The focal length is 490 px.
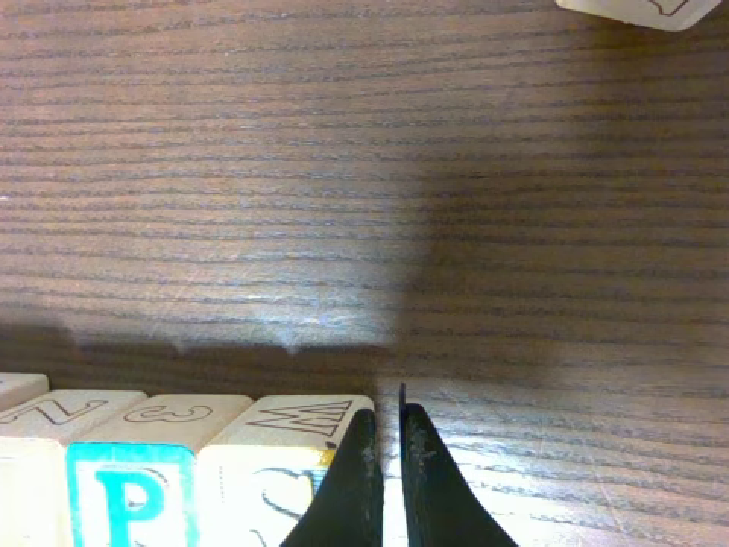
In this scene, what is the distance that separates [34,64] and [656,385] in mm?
172

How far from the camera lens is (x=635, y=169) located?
10.4cm

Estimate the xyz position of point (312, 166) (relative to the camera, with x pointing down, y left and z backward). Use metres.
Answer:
(-0.025, 0.012, -0.118)

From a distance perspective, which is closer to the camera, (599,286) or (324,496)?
(324,496)

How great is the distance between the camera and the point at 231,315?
12.4cm

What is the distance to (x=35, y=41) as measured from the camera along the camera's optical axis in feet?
0.42

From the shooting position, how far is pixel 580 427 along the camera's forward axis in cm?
11.1

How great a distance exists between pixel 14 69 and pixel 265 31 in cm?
7.0

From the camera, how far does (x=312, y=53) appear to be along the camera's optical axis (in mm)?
115

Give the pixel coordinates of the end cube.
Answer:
[277,455]

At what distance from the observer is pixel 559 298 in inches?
4.30

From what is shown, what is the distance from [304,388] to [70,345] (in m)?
0.07

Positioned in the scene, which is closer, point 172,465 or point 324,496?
point 324,496

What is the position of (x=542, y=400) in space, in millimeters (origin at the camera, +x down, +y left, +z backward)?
(29, -41, -112)

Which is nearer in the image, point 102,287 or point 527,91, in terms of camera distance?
point 527,91

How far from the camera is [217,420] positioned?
0.354 ft

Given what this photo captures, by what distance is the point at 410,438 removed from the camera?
0.260 feet

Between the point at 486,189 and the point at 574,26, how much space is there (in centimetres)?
3.9
